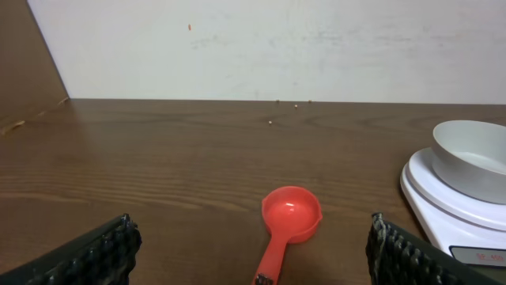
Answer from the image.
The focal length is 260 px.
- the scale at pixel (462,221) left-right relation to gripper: right
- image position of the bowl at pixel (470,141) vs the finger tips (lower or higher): higher
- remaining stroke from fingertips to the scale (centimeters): 13
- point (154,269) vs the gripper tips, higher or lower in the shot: lower
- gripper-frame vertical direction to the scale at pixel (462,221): down
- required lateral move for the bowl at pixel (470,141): right
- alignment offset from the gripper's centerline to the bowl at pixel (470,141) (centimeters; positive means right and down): (28, 7)
